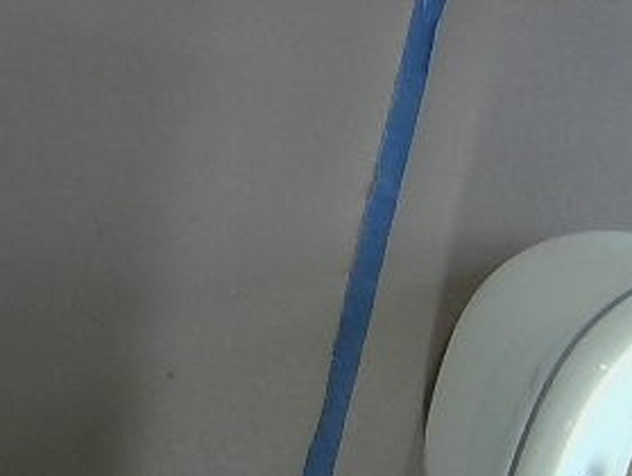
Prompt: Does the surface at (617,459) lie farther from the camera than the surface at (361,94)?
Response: No

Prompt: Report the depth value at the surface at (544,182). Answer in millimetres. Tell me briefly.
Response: The surface at (544,182) sits about 372 millimeters away.

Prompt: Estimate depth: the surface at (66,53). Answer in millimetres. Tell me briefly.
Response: 356 millimeters.

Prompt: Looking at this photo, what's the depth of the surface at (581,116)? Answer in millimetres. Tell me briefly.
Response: Around 370 millimeters.

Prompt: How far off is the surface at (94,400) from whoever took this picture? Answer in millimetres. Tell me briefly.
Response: Approximately 371 millimeters.

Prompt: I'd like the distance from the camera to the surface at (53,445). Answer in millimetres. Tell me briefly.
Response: It's roughly 372 millimeters from the lens.

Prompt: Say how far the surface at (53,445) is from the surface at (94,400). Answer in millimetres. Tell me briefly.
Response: Around 22 millimeters.

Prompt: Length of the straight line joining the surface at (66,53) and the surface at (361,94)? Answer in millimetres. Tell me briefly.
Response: ~104 millimeters

